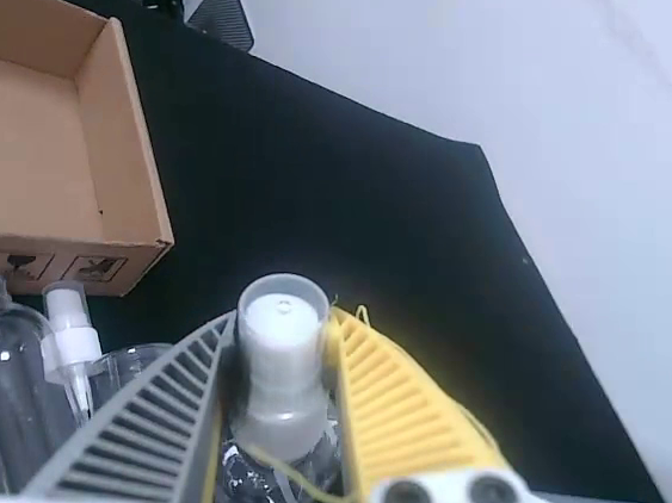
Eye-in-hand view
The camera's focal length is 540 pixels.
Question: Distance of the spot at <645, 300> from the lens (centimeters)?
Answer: 57.8 cm

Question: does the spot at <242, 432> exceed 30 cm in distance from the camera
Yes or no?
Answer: no

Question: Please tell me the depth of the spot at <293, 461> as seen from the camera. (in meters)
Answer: 0.132 m

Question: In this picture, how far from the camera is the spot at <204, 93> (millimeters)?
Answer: 440 mm

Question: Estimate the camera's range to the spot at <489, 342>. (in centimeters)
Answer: 51.2 cm

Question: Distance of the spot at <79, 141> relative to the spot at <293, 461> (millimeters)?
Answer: 276 mm

